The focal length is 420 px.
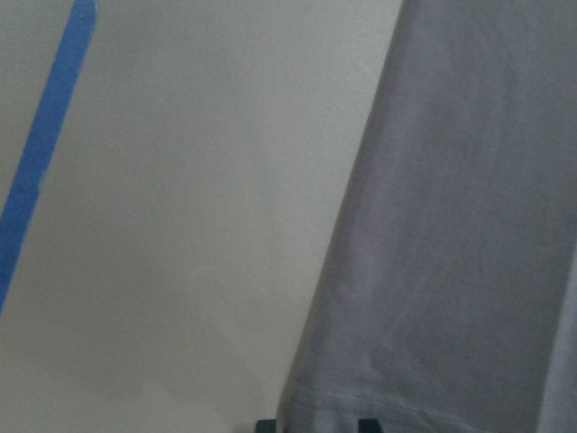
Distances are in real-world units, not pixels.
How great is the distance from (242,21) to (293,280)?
0.106 meters

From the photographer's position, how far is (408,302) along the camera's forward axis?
0.559ft

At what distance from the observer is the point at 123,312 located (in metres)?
0.155

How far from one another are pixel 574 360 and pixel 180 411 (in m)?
0.165

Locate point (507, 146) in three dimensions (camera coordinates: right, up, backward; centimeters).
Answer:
(9.5, 3.1, -18.2)

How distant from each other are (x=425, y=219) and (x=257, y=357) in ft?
0.288

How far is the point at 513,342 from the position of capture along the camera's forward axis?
17.6cm

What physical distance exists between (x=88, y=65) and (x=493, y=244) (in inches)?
7.02

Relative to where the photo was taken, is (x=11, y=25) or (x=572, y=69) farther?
(x=572, y=69)

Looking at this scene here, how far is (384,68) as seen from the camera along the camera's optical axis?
6.96 inches

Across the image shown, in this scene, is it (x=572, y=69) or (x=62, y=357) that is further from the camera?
(x=572, y=69)

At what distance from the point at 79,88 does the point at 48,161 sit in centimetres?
3.0

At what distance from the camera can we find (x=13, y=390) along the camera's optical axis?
148 mm

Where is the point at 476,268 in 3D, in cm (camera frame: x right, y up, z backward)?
(7.9, -2.1, -17.6)

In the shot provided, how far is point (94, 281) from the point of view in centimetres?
15.5

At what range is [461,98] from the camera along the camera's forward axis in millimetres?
180

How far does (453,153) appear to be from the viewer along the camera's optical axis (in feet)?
0.584

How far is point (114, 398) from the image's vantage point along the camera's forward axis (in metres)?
0.153

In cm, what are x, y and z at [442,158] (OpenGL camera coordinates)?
(6.5, 2.6, -17.7)

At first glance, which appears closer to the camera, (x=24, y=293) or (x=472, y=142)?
(x=24, y=293)

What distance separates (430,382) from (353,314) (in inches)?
1.67
